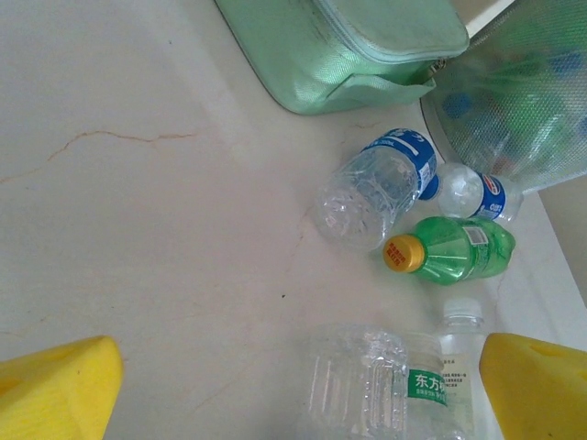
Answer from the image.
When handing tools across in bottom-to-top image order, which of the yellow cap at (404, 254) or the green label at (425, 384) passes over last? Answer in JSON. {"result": "the yellow cap"}
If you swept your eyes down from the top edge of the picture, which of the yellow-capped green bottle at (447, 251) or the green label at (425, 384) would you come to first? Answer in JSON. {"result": "the yellow-capped green bottle"}
